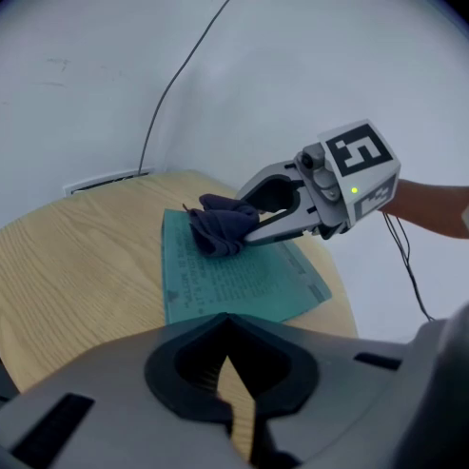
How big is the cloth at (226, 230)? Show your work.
True size ≈ 7.7 cm
Edges: (216, 195), (234, 254)
Size in pixels = sqrt((234 - 216)^2 + (254 - 195)^2) = 62 px
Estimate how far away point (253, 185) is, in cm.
18.9
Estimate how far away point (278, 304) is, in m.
0.144
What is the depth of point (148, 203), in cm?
24.8
